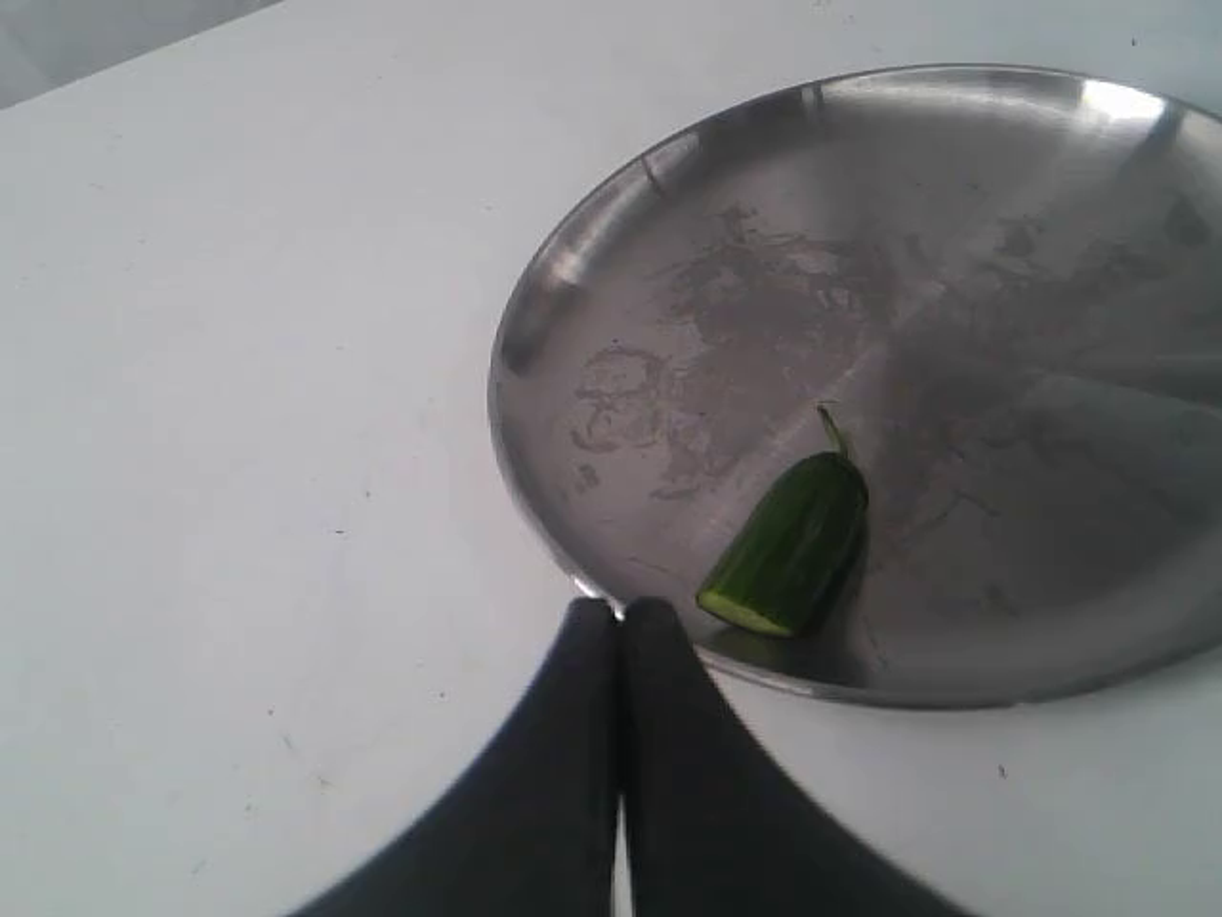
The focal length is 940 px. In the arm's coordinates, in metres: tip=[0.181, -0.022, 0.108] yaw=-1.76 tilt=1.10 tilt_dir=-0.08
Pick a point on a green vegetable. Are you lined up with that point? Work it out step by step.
Green vegetable: at (766, 587)
Spot straight below the gripper: (719, 898)
Error right in the picture ≈ 0.018 m
Error up in the picture ≈ 0.051 m
Picture right, in the arm's axes = (cos(yaw), sin(yaw)) = (cos(-1.76), sin(-1.76)) = (-0.188, -0.982)
Picture up, in the arm's axes = (-sin(yaw), cos(yaw)) = (0.982, -0.188)
Move = error right · picture right + error up · picture up = 0.018 · (-0.188, -0.982) + 0.051 · (0.982, -0.188) = (0.047, -0.027) m
New position = tip + move = (0.181, -0.022) + (0.047, -0.027) = (0.228, -0.049) m
Distance to move = √(0.047² + (-0.027)²) = 0.054 m
Lined up (within 0.02 m)? 0.054 ≥ 0.02, so no
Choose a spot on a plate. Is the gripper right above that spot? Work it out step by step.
Plate: at (969, 256)
Spot straight below the gripper: (719, 898)
Error right in the picture ≈ 0.094 m
Error up in the picture ≈ 0.181 m
Picture right, in the arm's axes = (cos(yaw), sin(yaw)) = (cos(-1.76), sin(-1.76)) = (-0.188, -0.982)
Picture up, in the arm's axes = (-sin(yaw), cos(yaw)) = (0.982, -0.188)
Move = error right · picture right + error up · picture up = 0.094 · (-0.188, -0.982) + 0.181 · (0.982, -0.188) = (0.160, -0.126) m
New position = tip + move = (0.181, -0.022) + (0.160, -0.126) = (0.341, -0.148) m
Distance to move = √(0.160² + (-0.126)²) = 0.204 m
Lined up (within 0.02 m)? 0.204 ≥ 0.02, so no
